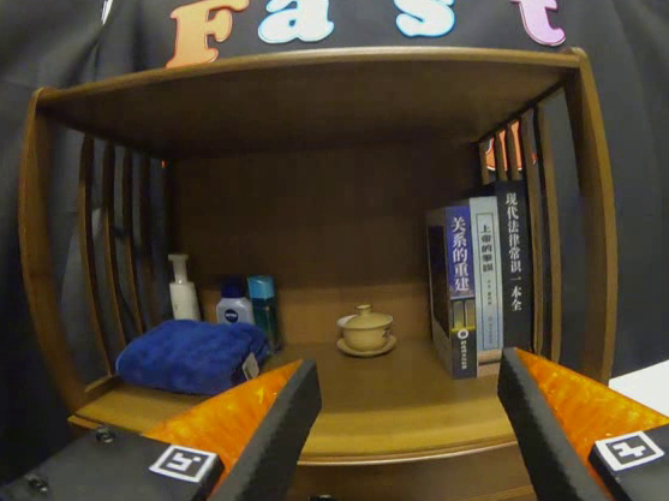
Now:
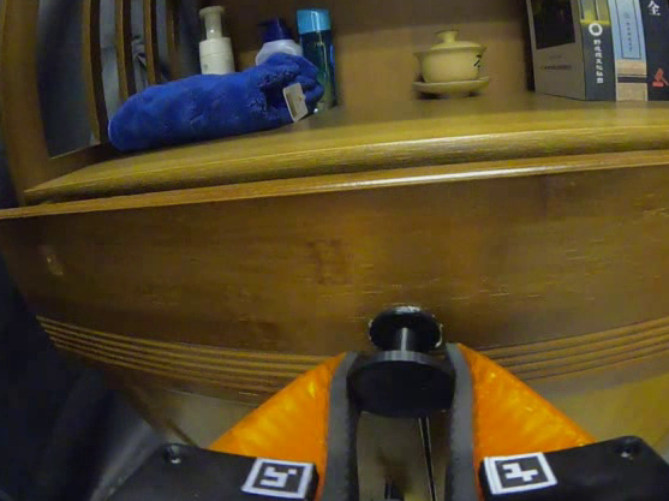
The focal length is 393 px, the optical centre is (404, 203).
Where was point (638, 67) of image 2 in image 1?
[495, 354]
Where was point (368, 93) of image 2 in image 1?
[304, 336]
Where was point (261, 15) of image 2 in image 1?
[218, 263]
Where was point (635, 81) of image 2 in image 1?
[492, 363]
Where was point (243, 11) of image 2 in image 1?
[203, 253]
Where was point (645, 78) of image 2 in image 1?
[500, 360]
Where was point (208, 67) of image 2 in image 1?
[178, 309]
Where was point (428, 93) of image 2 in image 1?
[349, 354]
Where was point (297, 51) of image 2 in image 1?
[249, 314]
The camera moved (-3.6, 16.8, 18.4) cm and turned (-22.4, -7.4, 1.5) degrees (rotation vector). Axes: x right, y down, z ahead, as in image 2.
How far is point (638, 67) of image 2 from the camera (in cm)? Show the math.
Same point in image 1: (495, 354)
Lens distortion: too large to triangulate
Depth ≈ 29.2 cm
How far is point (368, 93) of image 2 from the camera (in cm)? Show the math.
Same point in image 1: (304, 336)
Lens distortion: too large to triangulate
Depth ≈ 51.7 cm
